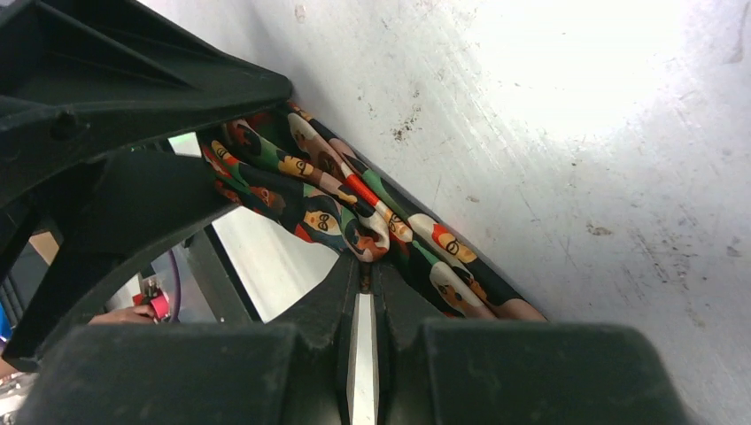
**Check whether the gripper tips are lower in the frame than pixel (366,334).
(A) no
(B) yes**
(A) no

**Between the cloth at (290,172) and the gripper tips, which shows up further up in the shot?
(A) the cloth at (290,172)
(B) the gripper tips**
(A) the cloth at (290,172)

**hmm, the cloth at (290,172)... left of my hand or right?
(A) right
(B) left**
(B) left

